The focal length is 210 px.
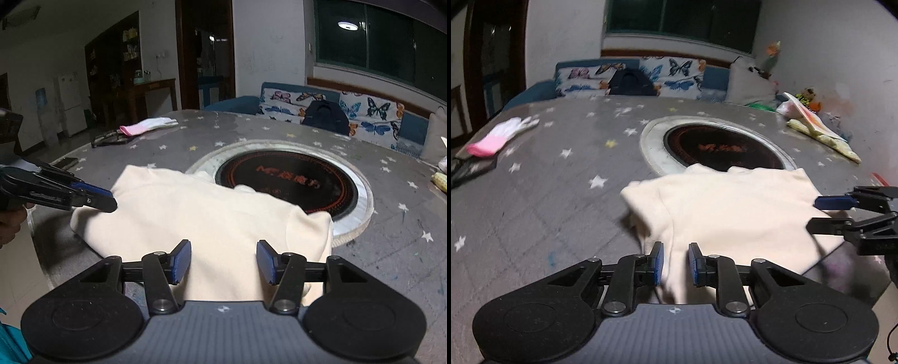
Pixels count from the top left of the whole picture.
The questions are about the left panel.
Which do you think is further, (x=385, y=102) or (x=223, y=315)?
(x=385, y=102)

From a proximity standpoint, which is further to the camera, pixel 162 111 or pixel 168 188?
pixel 162 111

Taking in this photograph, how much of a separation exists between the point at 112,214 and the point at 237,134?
14.59 inches

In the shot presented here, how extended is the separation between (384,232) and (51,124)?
4.989 meters

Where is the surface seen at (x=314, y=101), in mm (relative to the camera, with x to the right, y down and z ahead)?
(719, -727, 1404)

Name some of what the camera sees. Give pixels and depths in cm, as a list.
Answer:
- dark backpack (325, 115): 135.4 cm

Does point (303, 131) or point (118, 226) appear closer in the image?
point (118, 226)

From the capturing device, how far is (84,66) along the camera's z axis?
3.208 m

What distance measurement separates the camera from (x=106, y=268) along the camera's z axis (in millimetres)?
75

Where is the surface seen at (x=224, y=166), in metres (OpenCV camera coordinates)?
(0.002, -0.049, 0.370)

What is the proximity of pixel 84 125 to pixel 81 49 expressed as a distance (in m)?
1.863

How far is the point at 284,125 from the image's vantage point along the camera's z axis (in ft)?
1.909

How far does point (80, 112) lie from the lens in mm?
3458

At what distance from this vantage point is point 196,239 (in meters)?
0.186

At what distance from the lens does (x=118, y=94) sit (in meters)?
2.409

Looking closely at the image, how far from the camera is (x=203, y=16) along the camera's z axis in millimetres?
2274

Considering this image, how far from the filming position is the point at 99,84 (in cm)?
343.5

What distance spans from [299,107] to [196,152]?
154.9 cm
